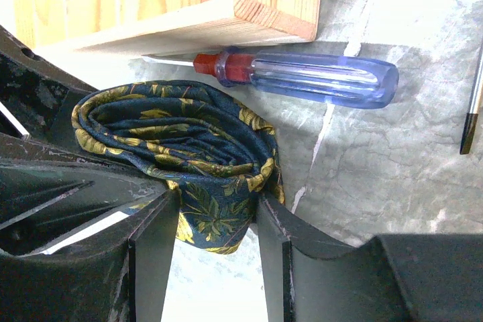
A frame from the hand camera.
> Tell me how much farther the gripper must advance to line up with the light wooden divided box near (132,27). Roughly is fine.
~0.05 metres
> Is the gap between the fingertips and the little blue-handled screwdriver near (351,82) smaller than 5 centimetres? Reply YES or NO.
NO
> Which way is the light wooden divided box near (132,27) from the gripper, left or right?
Left
